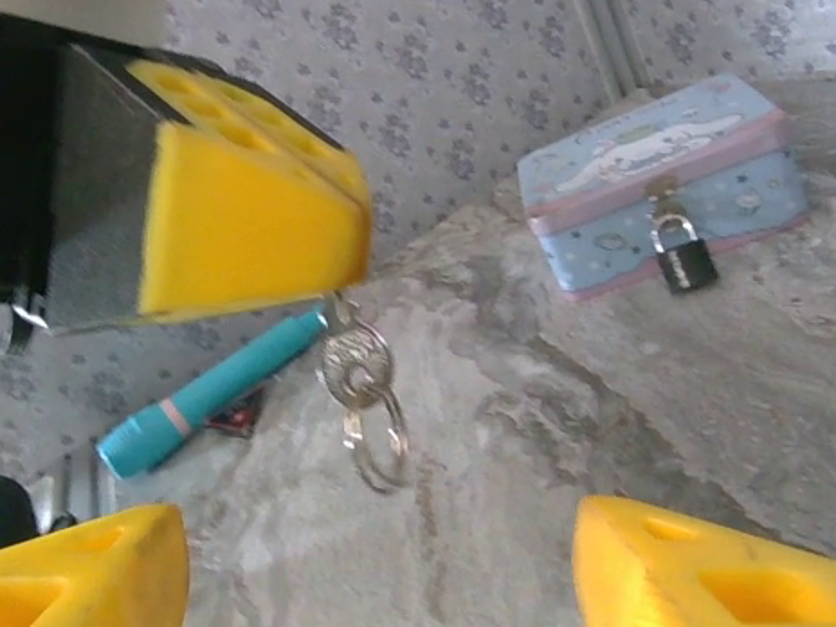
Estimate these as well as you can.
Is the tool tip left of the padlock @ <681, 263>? yep
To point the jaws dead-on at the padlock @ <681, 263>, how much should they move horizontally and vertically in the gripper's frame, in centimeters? It's 19.7 cm to the right and 12.4 cm down.
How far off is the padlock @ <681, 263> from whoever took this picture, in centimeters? 45.4 cm from the camera.
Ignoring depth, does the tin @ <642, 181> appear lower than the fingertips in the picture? Nope.
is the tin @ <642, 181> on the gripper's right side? yep
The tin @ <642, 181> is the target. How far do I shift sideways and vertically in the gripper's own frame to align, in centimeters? To center the tin @ <642, 181> on the tool axis, the gripper moves 17.0 cm to the right and 7.5 cm down.
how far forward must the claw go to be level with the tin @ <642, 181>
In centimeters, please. About 36.2 cm along the axis.
